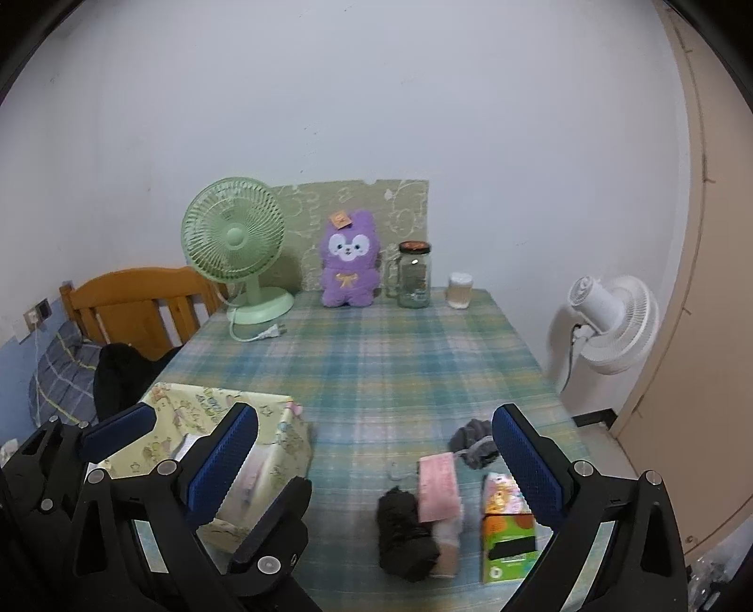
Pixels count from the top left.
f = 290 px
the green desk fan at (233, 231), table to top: 29.6 cm
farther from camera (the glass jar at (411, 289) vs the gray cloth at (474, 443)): the glass jar
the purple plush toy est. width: 12.2 cm
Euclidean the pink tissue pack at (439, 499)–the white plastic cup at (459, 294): 46.9 cm
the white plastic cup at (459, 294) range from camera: 62.5 cm
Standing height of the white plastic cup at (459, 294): 6.8 cm
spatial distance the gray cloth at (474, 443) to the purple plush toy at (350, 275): 43.9 cm
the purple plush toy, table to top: 17.8 cm
